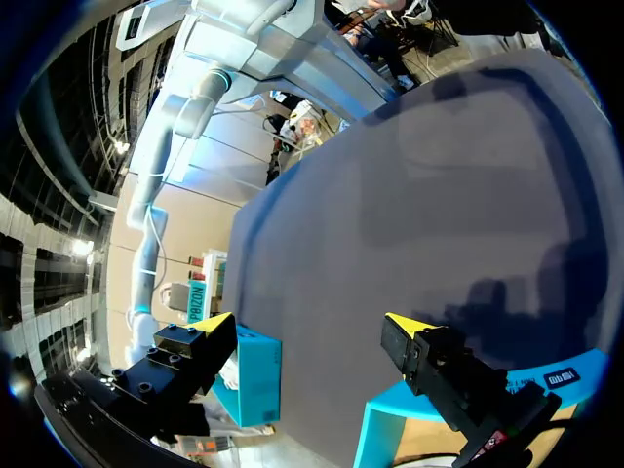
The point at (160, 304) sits 1835mm from the camera.
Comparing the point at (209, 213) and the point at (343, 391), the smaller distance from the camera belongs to the point at (343, 391).
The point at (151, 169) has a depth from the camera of 485mm.
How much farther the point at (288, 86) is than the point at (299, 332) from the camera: 205mm.
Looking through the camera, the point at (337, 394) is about 366mm away.
